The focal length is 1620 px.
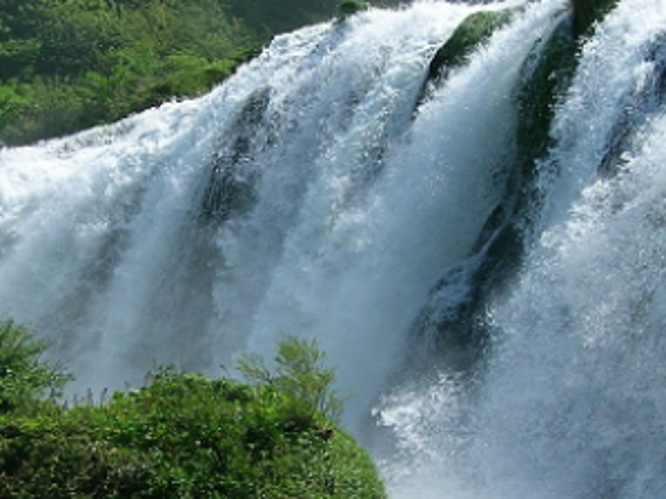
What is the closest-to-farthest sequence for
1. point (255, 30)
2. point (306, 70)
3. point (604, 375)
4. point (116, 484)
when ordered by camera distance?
1. point (116, 484)
2. point (604, 375)
3. point (306, 70)
4. point (255, 30)

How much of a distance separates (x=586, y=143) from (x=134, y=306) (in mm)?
9666

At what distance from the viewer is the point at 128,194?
29.1 m

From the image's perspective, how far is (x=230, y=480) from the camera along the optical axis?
14.3 meters

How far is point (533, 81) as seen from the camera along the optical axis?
22.3 metres

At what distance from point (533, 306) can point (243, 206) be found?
29.1ft

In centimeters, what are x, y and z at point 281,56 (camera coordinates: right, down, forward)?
(-96, -361, 3029)

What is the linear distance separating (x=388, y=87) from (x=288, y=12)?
26.2 m

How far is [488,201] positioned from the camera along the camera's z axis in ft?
73.3

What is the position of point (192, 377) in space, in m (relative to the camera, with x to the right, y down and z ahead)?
(-1.37, 1.25, 15.78)

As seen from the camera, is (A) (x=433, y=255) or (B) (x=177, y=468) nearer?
(B) (x=177, y=468)

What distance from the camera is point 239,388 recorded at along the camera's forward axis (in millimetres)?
15469

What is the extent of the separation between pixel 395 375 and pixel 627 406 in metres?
4.46

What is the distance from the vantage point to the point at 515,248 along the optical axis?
796 inches

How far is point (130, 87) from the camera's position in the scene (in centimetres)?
4115

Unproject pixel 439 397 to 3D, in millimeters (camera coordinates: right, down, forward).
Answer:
(1246, 1728, 18966)

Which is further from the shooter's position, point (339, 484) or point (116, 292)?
point (116, 292)

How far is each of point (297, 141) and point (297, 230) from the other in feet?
8.03

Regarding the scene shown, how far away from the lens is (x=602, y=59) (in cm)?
2071

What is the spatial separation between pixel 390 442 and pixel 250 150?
8.99 meters

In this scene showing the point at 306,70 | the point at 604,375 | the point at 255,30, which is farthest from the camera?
the point at 255,30

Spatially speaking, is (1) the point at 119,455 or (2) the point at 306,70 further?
(2) the point at 306,70

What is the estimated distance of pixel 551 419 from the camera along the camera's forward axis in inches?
676
